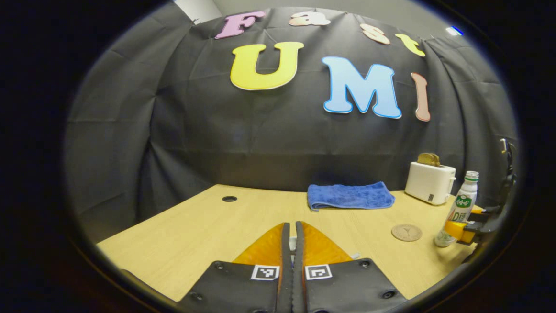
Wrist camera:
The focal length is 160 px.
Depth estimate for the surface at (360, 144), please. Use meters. Roughly 0.593 meters from the viewpoint.
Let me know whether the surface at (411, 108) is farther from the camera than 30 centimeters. yep
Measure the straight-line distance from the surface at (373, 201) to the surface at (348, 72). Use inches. Just about 25.5 inches.
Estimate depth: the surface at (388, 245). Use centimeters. Roughly 23.2 centimeters from the viewpoint.
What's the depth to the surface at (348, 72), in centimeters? The camera is 55.4 centimeters from the surface at (348, 72).
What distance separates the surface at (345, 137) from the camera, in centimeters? About 60.3 centimeters.
